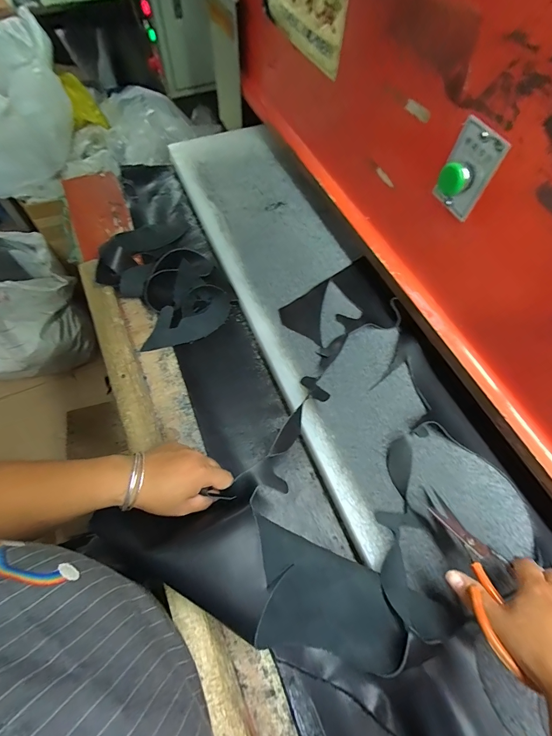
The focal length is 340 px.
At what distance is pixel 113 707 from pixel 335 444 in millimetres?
353

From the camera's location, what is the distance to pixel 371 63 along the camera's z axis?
504mm

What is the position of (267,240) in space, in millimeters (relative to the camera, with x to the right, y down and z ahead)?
(-17, -247, 658)

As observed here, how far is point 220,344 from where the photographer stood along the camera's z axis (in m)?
0.580

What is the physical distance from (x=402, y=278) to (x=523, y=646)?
45.0 centimetres

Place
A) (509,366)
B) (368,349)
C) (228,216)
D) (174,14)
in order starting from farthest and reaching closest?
(174,14), (228,216), (368,349), (509,366)

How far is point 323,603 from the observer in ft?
1.247

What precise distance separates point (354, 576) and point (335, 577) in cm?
2.2

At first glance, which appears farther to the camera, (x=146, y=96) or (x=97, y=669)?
(x=146, y=96)

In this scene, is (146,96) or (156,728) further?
(146,96)

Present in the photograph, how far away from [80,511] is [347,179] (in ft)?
2.416

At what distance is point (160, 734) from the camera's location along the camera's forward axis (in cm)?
19.4

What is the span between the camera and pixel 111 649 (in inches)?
8.54

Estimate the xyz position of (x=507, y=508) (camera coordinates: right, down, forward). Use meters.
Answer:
(0.307, 0.187, 0.451)

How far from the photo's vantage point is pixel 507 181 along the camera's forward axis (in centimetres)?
35.6

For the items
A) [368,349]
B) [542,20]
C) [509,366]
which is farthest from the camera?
[368,349]

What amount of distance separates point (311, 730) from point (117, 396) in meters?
0.448

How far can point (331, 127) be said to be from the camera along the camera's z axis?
661 mm

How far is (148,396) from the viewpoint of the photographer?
0.509 metres

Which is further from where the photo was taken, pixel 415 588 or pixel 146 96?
pixel 146 96

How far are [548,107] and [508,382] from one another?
0.294 m

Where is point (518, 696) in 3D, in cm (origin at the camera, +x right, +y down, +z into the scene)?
(26.3, 35.6, 36.7)

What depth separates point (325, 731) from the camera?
1.186 feet
